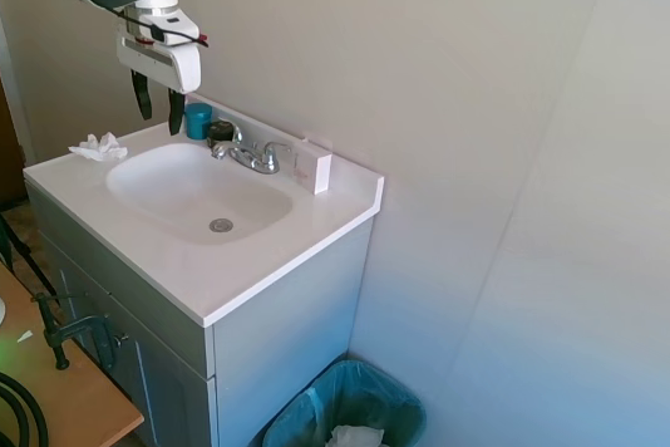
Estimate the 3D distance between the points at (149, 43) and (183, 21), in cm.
7.0
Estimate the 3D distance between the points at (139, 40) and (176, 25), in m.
0.081
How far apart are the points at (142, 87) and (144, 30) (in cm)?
14.4
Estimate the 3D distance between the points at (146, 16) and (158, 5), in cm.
2.7
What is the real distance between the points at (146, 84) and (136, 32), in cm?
13.1
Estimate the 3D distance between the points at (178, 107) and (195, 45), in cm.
11.7
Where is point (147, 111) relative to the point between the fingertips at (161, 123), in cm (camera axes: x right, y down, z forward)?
-3.0, -2.7, 1.3
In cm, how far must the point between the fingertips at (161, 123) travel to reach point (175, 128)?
4.9
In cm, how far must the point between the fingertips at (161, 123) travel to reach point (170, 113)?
6.1
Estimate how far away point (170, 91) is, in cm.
84.6
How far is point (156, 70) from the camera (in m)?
0.838
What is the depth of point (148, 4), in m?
0.763
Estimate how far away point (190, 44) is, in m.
0.791
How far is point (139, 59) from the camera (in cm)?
85.9
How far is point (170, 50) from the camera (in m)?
0.777
